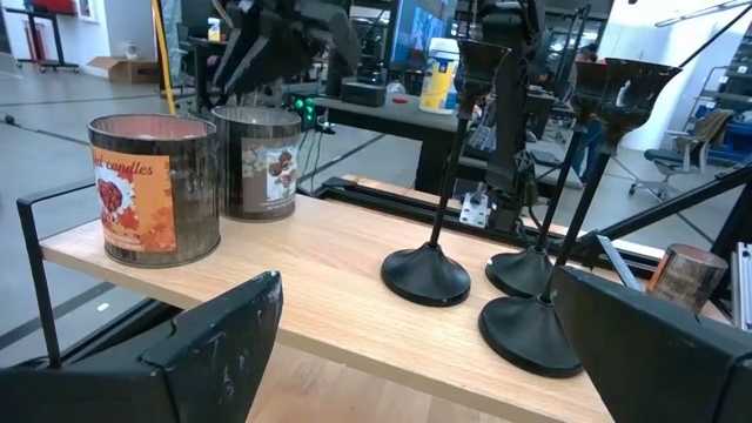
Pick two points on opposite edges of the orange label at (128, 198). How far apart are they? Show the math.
Physical span ≈ 4.3 cm
Endpoints: (101, 201), (170, 195)
Apparent span = √((170 - 101)² + (201 - 195)²) = 69 px
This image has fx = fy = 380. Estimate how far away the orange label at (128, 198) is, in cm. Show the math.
Depth = focal length × physical span / apparent span = 380 × 4.3 / 69 = 23.7 cm
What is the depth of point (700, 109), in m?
4.477
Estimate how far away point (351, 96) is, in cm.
118.5
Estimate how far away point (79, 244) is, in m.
0.261
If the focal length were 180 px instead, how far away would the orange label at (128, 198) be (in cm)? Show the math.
Depth = focal length × physical span / apparent span = 180 × 4.3 / 69 = 11.2 cm
